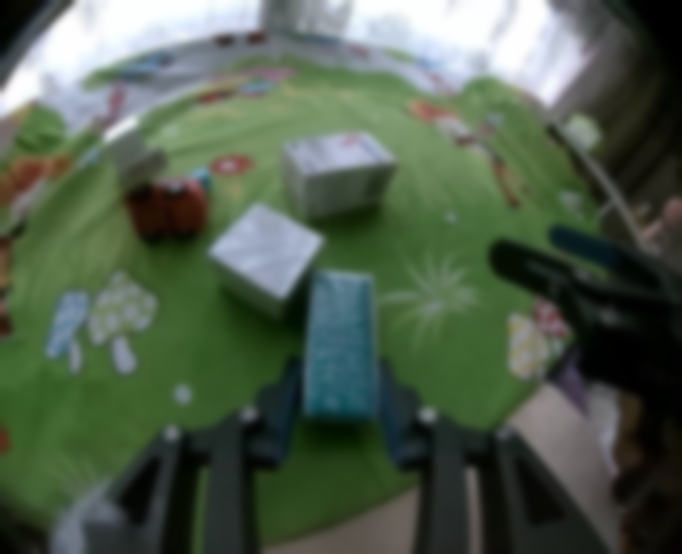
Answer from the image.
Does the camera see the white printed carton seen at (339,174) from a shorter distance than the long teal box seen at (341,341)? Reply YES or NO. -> NO
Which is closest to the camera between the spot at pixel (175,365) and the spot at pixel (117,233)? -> the spot at pixel (175,365)
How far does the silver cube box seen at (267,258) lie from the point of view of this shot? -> 115 mm
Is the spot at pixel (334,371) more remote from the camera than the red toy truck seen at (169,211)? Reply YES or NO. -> NO
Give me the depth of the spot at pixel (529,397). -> 149 mm
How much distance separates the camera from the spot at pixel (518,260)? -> 90 mm
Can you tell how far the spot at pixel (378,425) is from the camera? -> 122 mm
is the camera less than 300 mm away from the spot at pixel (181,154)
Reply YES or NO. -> YES
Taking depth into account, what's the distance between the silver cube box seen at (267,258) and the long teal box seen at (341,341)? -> 49 mm
